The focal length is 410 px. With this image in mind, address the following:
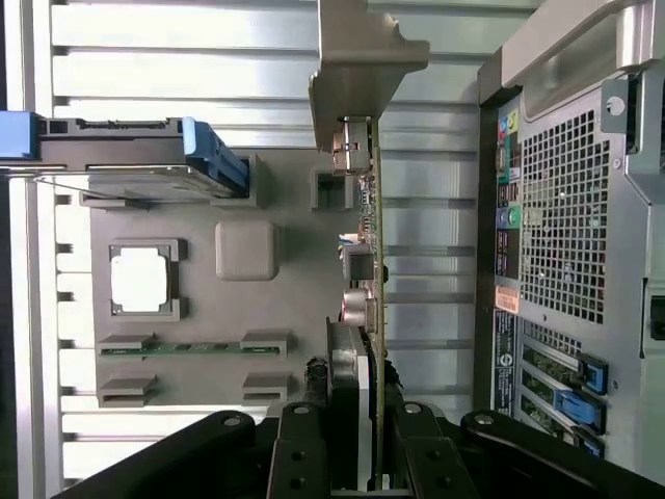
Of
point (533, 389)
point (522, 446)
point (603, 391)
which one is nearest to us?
point (522, 446)

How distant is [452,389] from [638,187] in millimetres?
222

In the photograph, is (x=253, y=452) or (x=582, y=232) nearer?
(x=253, y=452)

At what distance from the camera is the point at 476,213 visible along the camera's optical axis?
0.328 m

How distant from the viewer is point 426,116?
0.336m

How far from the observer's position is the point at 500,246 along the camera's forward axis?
0.318 meters

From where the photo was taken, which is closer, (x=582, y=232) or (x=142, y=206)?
(x=582, y=232)

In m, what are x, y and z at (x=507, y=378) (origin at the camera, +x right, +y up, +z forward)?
(0.143, -0.101, 0.331)

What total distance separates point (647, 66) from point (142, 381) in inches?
14.79

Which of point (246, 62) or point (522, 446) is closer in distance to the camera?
point (522, 446)

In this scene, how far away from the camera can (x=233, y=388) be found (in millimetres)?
335

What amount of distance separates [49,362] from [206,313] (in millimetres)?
140

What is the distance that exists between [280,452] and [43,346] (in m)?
0.343

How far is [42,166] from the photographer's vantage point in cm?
18.1

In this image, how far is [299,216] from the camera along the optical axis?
0.332m

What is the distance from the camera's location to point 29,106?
0.329 metres

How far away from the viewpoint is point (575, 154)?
0.227m

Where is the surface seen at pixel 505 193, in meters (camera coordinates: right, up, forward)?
(0.132, 0.046, 0.308)

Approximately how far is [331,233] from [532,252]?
0.487 ft

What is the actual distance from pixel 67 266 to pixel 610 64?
15.47 inches

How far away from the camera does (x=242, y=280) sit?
19.6cm

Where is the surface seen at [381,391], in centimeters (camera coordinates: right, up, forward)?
(1.4, -3.8, 11.3)

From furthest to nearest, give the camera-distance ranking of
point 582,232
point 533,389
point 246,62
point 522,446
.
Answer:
point 246,62
point 533,389
point 582,232
point 522,446
